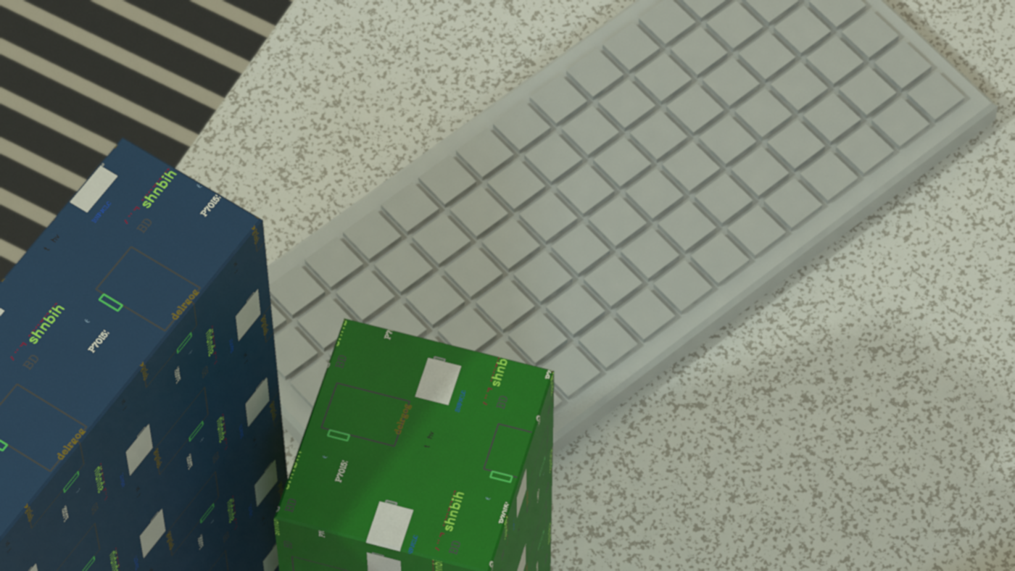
Where along the depth axis is the keyboard at (631, 195), counting from the camera?
[A] 1.7 metres [B] 2.9 metres
[A] 1.7 metres
Where along the depth axis is the surface at (723, 345), counting from the camera?
[A] 0.8 metres [B] 1.7 metres
[B] 1.7 metres
Where along the depth axis is the surface at (968, 510), counting from the camera?
[A] 1.0 metres [B] 1.6 metres
[B] 1.6 metres
Where along the depth axis is the surface at (649, 410), counting from the camera?
[A] 0.9 metres [B] 0.2 metres [C] 1.6 metres [D] 0.4 metres
[C] 1.6 metres
Where along the depth axis is the surface at (72, 190), counting from the camera?
[A] 1.3 metres [B] 2.7 metres
[B] 2.7 metres
Where along the depth axis is the surface at (460, 251), counting from the camera?
[A] 1.0 metres [B] 2.8 metres [C] 4.7 metres [D] 1.7 metres
[D] 1.7 metres
